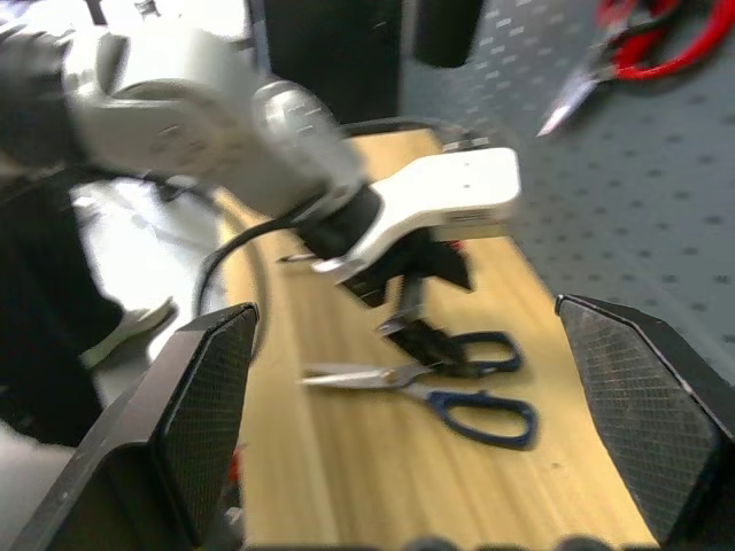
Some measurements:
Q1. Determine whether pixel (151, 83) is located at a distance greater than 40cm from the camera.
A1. No.

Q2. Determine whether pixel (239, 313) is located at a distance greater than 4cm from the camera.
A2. Yes.

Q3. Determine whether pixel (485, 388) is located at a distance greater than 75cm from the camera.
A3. No.

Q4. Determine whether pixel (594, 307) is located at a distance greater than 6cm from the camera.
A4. Yes.

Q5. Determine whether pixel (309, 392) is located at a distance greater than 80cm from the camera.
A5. No.

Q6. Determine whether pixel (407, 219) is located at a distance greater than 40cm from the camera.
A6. No.

